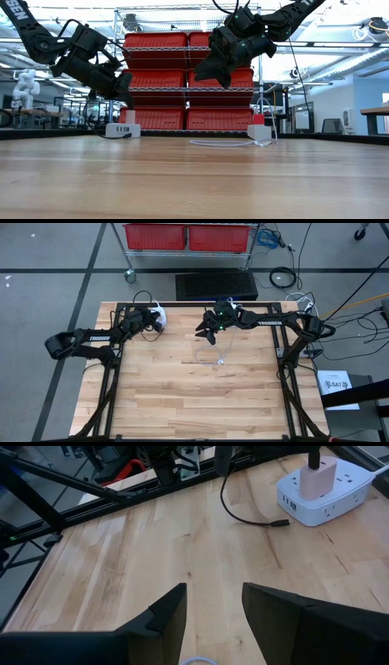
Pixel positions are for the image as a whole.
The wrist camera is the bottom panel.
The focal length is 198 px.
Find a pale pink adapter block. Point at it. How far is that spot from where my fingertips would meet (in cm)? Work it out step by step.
Where the fingertips would meet: at (214, 590), depth ~ 10.9 cm
Pale pink adapter block: at (319, 476), depth ~ 26.7 cm
Forward = object depth - fingertip depth = 26.7 - 10.9 = 15.8 cm
Right of the fingertips ~ 15.9 cm
Down from the fingertips ~ -12.8 cm
Straight-line distance = sqrt(forward**2 + right**2 + down**2) = sqrt(15.8**2 + 15.9**2 + (-12.8)**2) = 25.8 cm
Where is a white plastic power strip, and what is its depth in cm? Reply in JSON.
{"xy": [316, 510], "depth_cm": 28.2}
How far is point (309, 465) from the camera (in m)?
0.266
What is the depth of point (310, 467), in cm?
26.6
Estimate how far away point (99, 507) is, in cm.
56.0
